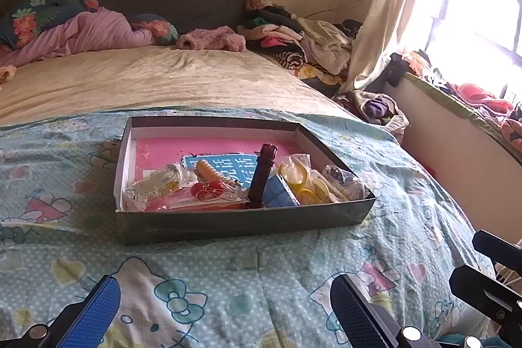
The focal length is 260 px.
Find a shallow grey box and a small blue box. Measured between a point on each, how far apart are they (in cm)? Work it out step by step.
Shallow grey box: pixel (136, 227), depth ~ 21.8 cm
Small blue box: pixel (278, 195), depth ~ 26.4 cm
Difference in the image plane ~ 13.7 cm
Depth difference = 26.4 - 21.8 = 4.6 cm
Total distance = sqrt(difference in the image plane**2 + depth difference**2) = sqrt(13.7**2 + 4.6**2) = 14.5 cm
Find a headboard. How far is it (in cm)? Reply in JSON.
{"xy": [192, 1], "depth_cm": 151.4}
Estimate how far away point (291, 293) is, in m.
0.23
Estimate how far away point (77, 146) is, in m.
0.34
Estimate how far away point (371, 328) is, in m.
0.07
